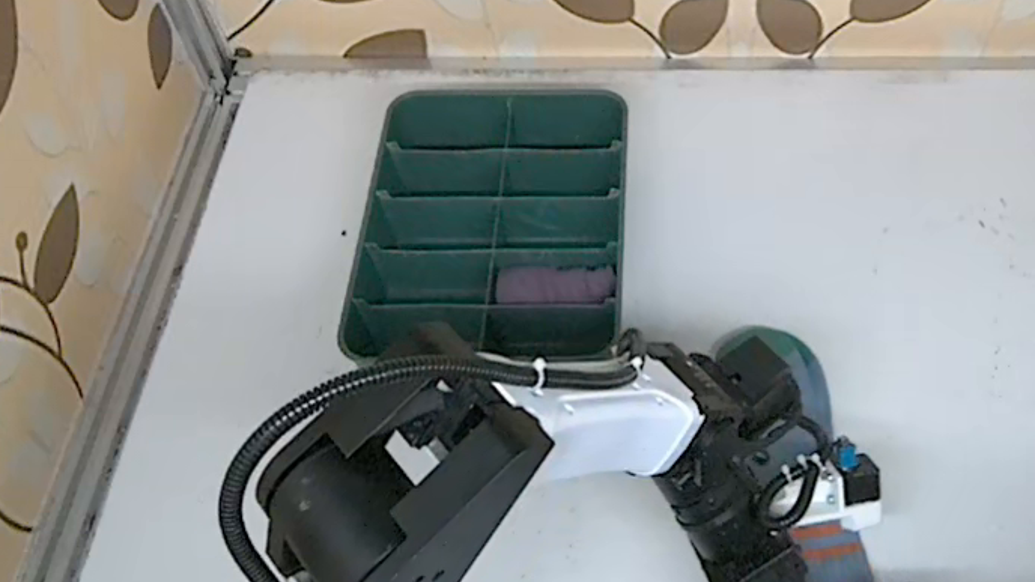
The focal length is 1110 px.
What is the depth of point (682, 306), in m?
1.052
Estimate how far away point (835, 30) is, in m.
1.232
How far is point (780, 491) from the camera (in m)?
0.801
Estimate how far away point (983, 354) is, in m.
1.004
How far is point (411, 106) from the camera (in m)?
1.078
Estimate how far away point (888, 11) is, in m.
1.205
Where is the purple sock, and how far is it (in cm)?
(513, 283), 98.0 cm
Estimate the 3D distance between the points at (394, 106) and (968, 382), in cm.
59.7
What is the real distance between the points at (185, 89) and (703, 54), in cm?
57.7
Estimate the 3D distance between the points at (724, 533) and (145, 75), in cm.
78.6
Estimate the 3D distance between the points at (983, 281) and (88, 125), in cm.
86.6
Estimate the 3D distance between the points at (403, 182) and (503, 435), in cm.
62.2
